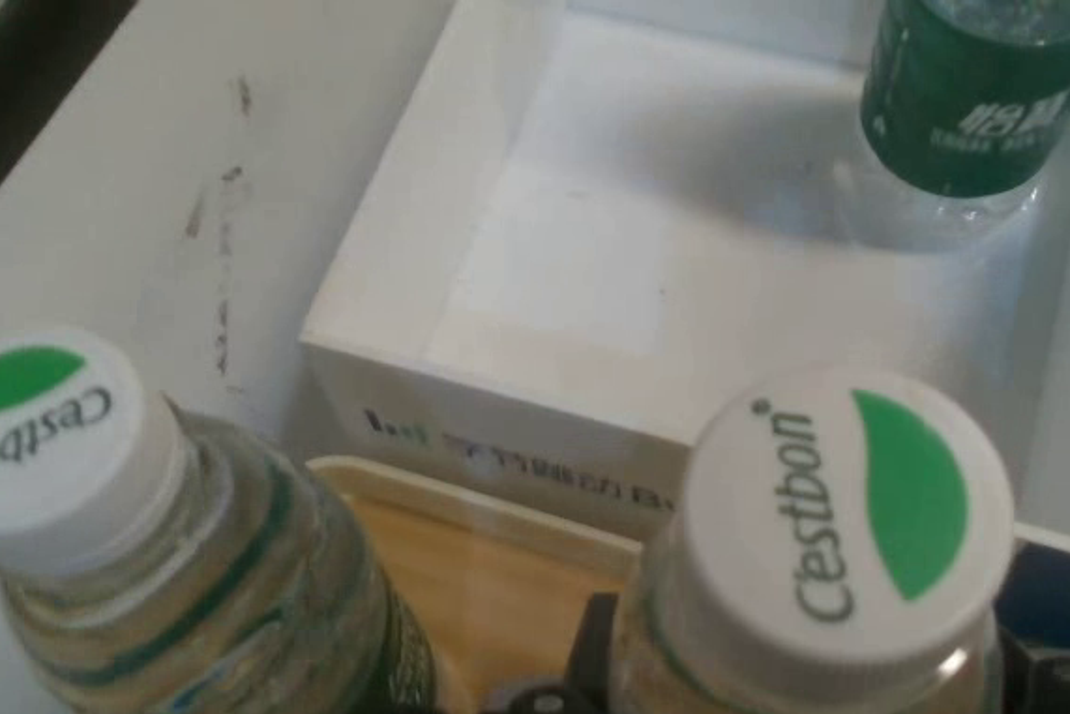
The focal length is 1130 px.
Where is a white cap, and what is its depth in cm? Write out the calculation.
Location: (74, 454)
Edges: (75, 330), (75, 574)
Apparent size = 574 - 330 = 244 px
True size ≈ 3.2 cm
Depth = focal length * true size / apparent size = 1130 * 3.2 / 244 = 14.8 cm
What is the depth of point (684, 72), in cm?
40.6
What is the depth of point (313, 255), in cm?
38.5
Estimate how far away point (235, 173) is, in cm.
40.1
